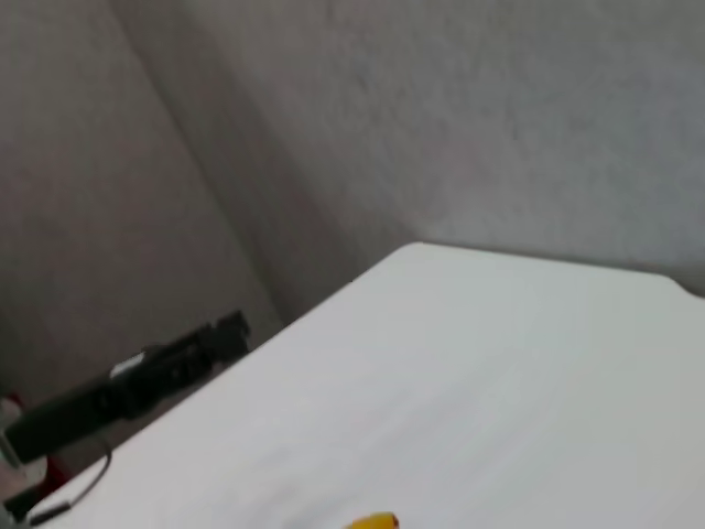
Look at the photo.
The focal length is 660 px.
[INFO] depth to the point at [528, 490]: 476 millimeters
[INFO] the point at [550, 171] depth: 667 millimeters
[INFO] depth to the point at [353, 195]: 1035 millimeters
